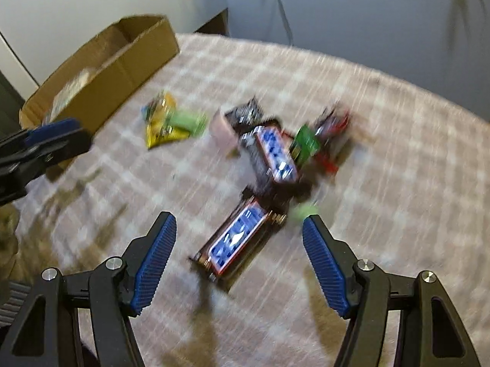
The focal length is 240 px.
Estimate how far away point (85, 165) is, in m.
0.24
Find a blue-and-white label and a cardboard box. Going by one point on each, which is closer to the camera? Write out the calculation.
Blue-and-white label: at (249, 220), depth ≈ 15.7 cm
Cardboard box: at (130, 51), depth ≈ 25.4 cm
Compare the depths: 15.7 < 25.4
Closer to the camera: blue-and-white label
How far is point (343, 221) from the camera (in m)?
0.16
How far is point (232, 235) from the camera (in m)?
0.15
